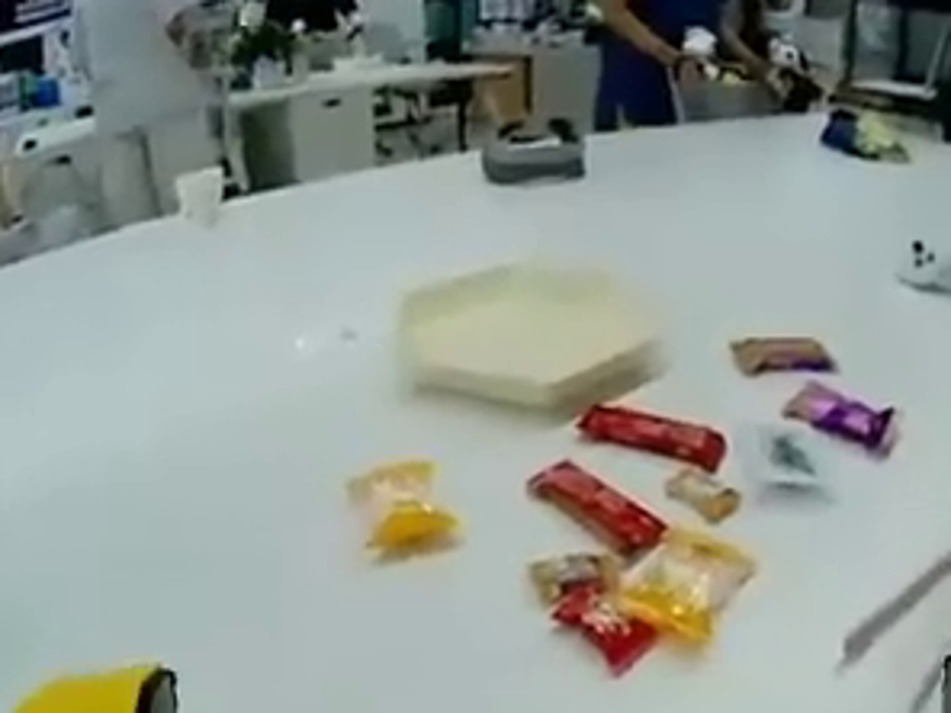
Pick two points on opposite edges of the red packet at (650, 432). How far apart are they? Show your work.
Actual size ≈ 9.5 cm
Opposite edges: (584, 415), (723, 452)
Apparent size = √((723 - 584)² + (452 - 415)²) = 144 px
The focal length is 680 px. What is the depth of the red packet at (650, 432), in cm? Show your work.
Depth = focal length × actual size / apparent size = 680 × 9.5 / 144 = 44.9 cm
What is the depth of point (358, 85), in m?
2.778
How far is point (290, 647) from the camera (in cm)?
28.9
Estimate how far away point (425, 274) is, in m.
0.703
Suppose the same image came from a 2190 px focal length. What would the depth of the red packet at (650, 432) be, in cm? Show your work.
Depth = focal length × actual size / apparent size = 2190 × 9.5 / 144 = 144.5 cm
